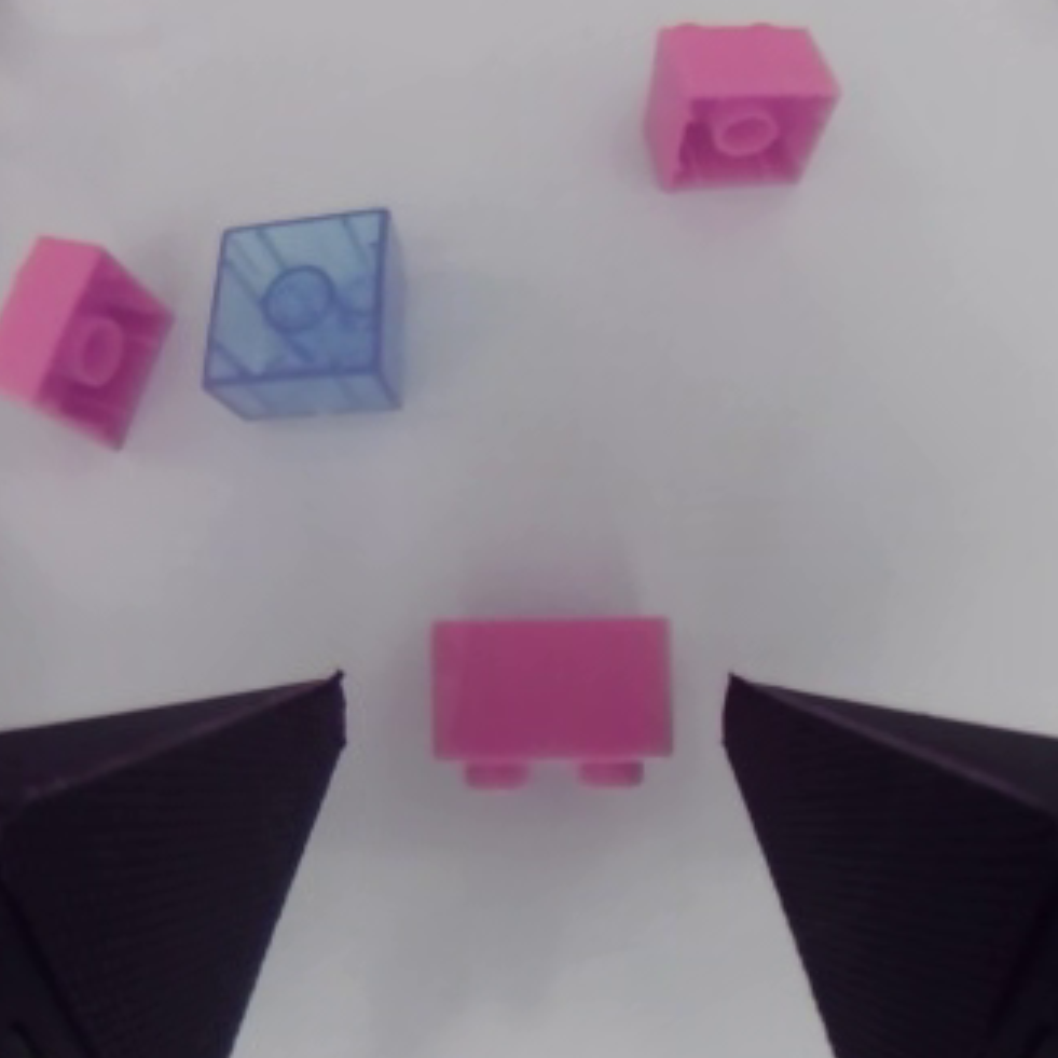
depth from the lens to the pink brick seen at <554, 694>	94 millimeters
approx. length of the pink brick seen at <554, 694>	31 millimeters
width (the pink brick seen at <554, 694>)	18 millimeters
